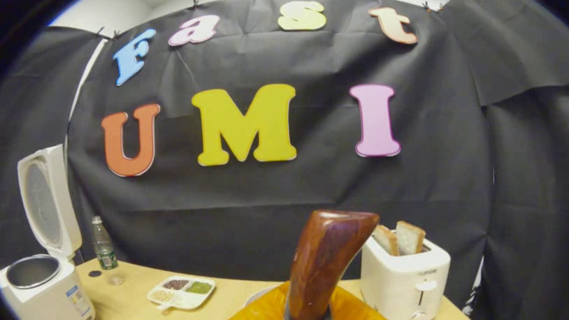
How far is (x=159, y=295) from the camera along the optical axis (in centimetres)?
40.7

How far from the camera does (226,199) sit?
29.44 inches

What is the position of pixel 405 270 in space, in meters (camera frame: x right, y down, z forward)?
(0.178, 0.178, 0.259)

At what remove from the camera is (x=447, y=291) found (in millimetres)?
591

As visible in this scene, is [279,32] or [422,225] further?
[279,32]

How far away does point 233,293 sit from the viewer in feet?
1.508

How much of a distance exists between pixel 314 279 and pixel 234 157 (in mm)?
717

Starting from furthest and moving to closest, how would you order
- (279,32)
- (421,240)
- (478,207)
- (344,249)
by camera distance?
(279,32) > (478,207) > (421,240) > (344,249)

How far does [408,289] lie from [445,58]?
999 mm

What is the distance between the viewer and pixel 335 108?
750mm

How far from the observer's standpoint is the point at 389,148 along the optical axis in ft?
2.336

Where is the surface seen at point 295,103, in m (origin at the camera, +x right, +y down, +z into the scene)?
(0.034, -0.223, 0.754)

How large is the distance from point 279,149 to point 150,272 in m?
0.642

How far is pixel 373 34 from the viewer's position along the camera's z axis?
743mm

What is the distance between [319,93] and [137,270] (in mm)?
935

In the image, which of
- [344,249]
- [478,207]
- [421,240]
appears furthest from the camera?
[478,207]

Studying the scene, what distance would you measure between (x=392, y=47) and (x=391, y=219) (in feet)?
2.540

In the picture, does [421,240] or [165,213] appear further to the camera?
[165,213]

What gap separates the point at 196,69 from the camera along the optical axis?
0.779 metres

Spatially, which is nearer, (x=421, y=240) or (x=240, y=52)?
(x=421, y=240)

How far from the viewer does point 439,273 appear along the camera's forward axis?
0.246m

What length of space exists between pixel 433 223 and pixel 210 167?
82.8 cm

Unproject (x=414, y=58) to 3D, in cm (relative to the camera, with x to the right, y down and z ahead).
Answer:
(49.6, -49.3, 71.2)
